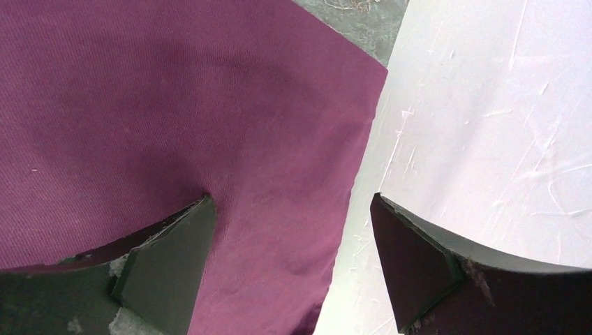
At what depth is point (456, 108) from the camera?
22.5cm

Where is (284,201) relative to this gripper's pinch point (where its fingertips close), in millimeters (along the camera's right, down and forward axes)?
(-5, 4, 42)

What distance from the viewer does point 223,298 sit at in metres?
0.188

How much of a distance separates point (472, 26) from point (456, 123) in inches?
2.76

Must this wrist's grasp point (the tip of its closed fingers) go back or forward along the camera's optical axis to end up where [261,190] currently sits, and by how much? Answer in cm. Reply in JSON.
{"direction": "forward", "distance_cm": 2.5}

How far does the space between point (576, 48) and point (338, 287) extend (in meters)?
0.254

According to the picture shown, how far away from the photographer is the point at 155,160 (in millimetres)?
127

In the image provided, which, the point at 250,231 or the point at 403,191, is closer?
the point at 250,231

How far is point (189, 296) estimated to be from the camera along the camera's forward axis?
0.116 meters

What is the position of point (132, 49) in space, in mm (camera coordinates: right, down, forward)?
(-57, -42, 105)

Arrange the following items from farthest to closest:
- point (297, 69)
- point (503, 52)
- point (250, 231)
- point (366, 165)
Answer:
point (366, 165)
point (503, 52)
point (250, 231)
point (297, 69)

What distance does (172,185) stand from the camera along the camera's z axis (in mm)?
137

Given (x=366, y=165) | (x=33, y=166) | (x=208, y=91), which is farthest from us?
(x=366, y=165)

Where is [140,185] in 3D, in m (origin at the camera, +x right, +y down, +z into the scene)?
(-0.065, 0.007, 0.127)

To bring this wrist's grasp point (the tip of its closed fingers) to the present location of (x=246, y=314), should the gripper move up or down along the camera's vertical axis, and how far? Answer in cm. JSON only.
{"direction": "down", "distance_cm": 8.6}

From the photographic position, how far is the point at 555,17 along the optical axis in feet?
0.588

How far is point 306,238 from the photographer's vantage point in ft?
0.732

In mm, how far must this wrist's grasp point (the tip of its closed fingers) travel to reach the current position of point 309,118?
55

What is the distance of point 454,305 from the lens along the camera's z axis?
7.3 centimetres

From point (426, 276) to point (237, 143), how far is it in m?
0.102

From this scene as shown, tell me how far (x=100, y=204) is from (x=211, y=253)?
68 millimetres

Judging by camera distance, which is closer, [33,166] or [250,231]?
[33,166]

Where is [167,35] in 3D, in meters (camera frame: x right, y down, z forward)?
(-0.047, -0.049, 0.111)

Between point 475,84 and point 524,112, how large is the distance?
3.9 cm

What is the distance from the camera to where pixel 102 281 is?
64 mm

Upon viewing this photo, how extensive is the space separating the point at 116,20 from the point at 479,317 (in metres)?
0.132

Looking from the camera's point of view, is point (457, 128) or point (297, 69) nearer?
point (297, 69)
